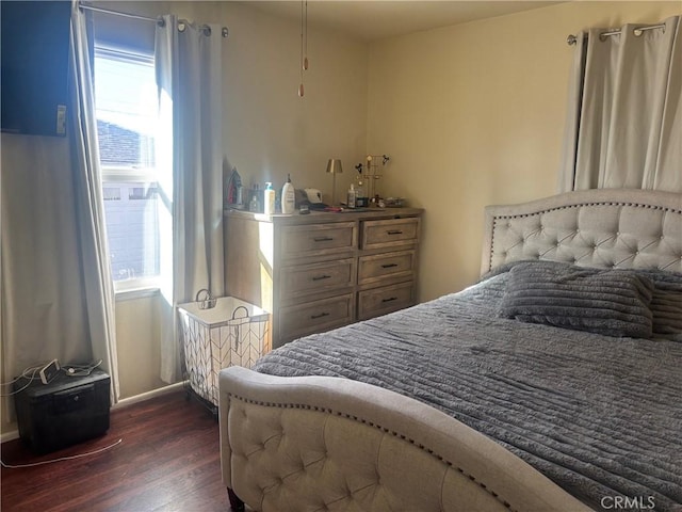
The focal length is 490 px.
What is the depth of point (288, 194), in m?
2.867
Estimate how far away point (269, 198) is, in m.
2.781
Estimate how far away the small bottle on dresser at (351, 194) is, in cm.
344.6
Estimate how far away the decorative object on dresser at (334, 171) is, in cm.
349.6
